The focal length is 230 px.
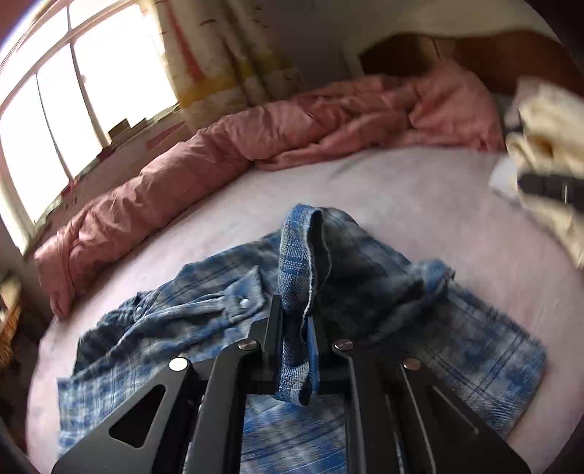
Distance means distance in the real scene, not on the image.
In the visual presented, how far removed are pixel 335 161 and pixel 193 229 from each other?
1.270 feet

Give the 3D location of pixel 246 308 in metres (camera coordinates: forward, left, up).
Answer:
(0.238, 0.049, -0.072)

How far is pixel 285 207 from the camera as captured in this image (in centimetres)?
42.3

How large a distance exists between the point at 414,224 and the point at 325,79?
3.833 feet

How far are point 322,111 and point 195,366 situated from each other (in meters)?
0.632

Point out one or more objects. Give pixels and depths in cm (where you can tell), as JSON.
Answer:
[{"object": "pale pink bedsheet", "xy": [420, 190], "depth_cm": 31.1}, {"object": "blue plaid shirt", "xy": [383, 292]}]

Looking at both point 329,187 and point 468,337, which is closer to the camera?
point 468,337

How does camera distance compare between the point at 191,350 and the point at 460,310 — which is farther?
the point at 191,350

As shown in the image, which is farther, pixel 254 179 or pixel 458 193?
pixel 254 179

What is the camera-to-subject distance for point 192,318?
24.0cm

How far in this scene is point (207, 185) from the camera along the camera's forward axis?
2.179 feet

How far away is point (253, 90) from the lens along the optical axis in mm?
751

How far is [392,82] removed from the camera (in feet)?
1.722

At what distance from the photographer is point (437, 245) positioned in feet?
0.726

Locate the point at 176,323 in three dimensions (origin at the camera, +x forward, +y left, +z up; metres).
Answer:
(0.237, 0.140, -0.098)

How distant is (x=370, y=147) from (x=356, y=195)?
22.6 centimetres

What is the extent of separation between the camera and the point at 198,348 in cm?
21.7

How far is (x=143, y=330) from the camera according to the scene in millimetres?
235
